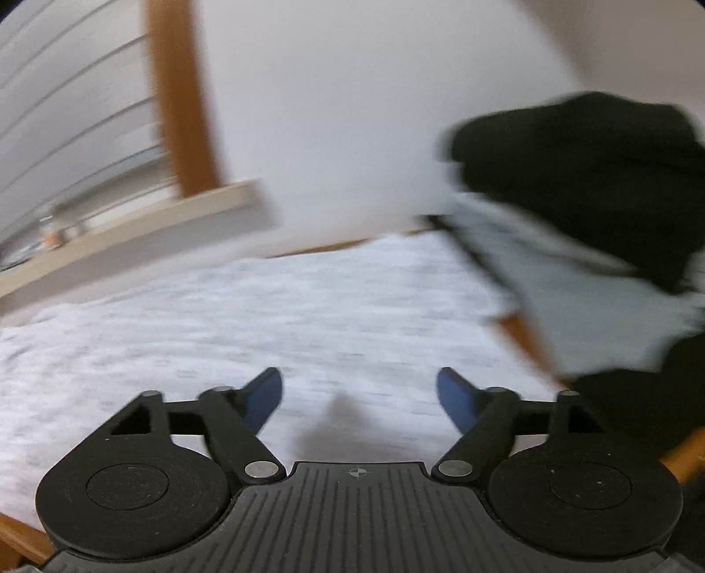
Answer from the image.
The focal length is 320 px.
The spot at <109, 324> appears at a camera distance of 0.323 metres.
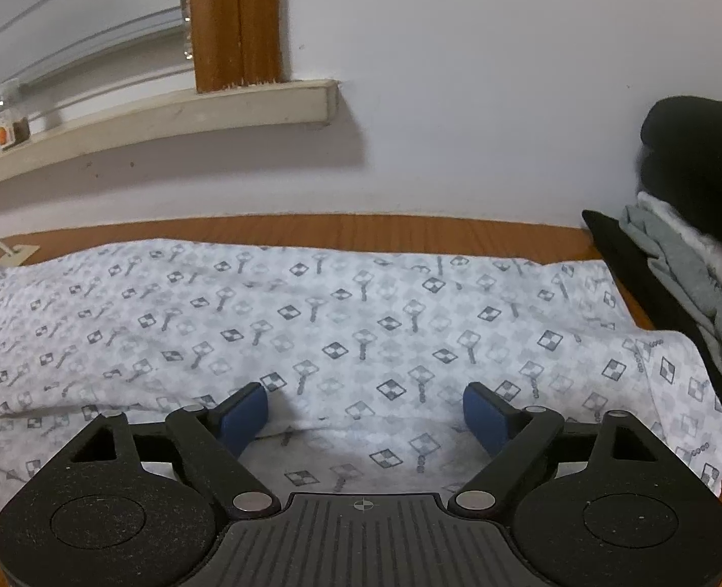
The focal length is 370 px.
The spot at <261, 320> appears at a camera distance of 0.193 metres.
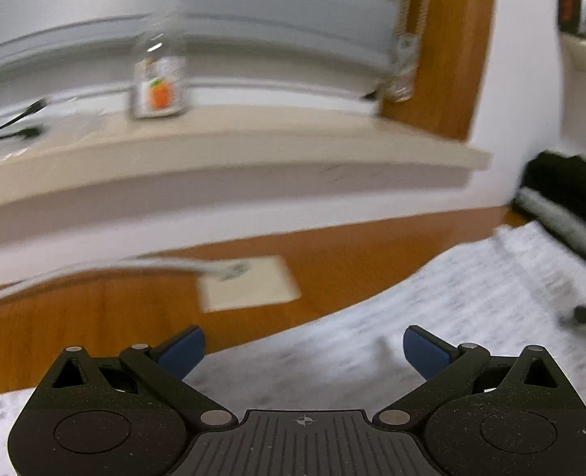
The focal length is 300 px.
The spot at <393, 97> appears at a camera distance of 0.360 metres.
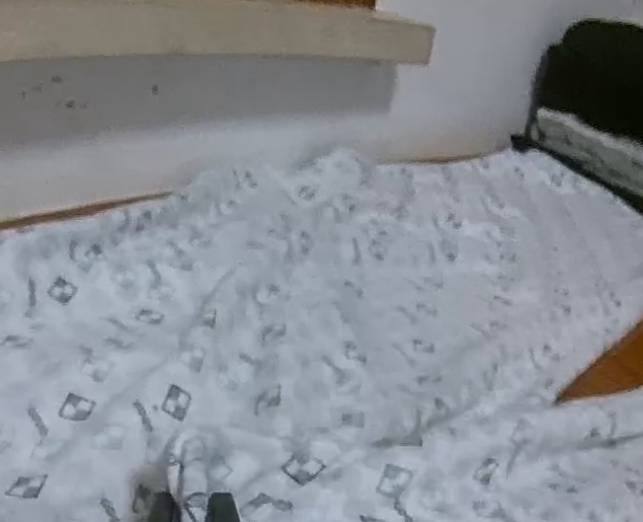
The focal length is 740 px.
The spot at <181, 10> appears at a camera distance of 0.314 metres.
